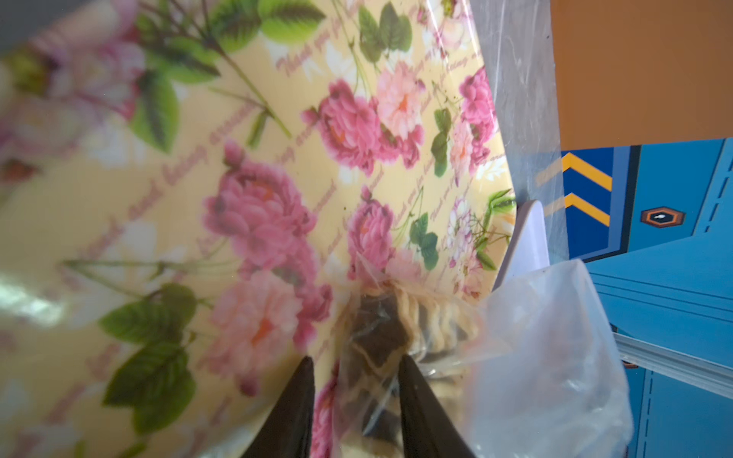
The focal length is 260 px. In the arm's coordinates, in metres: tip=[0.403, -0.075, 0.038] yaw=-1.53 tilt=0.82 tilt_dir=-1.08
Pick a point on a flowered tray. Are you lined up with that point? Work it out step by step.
Flowered tray: pixel (238, 148)
Going straight down, the gripper lands at: (331, 350)
Offset right in the picture ≈ -0.031 m
Offset up in the picture ≈ 0.073 m
Picture right, in the arm's axes = (cos(yaw), sin(yaw)) = (cos(-1.53), sin(-1.53)) = (0.041, -0.999)
Picture up, in the arm's axes = (-sin(yaw), cos(yaw)) = (0.999, 0.041)
Move = offset right × picture right + offset up × picture up = -0.031 × (0.041, -0.999) + 0.073 × (0.999, 0.041) = (0.072, 0.034) m
Target = tip + move = (0.403, -0.075) + (0.072, 0.034) = (0.475, -0.041) m
Length of the move = √(0.072² + 0.034²) = 0.080 m
Lined up (within 0.02 m)? 0.080 ≥ 0.02, so no
